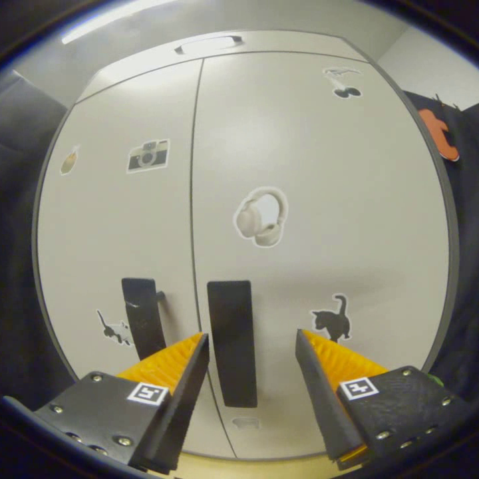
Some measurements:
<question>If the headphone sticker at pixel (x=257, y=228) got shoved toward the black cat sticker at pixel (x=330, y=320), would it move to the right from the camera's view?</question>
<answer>yes</answer>
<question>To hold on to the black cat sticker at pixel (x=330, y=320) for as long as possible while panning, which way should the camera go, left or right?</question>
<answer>right</answer>
